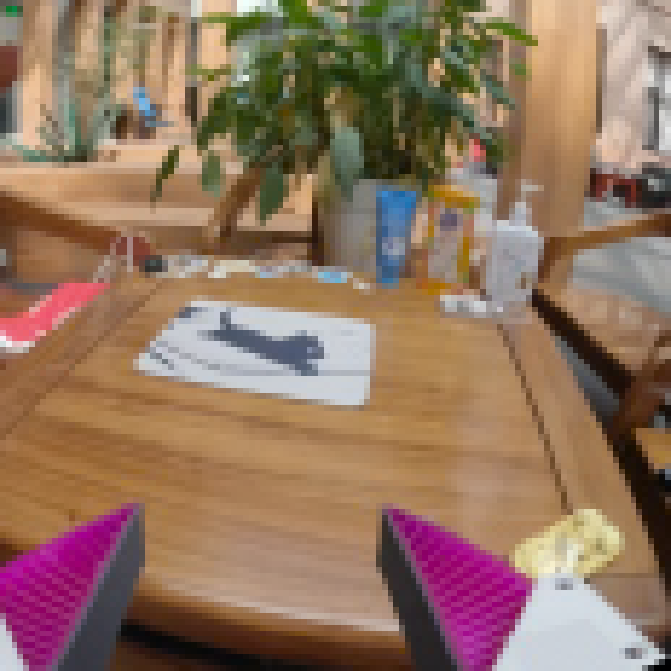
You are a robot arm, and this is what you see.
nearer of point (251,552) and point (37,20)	Point (251,552)
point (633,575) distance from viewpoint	323 mm
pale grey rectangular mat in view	True
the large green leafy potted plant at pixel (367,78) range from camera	1158 mm
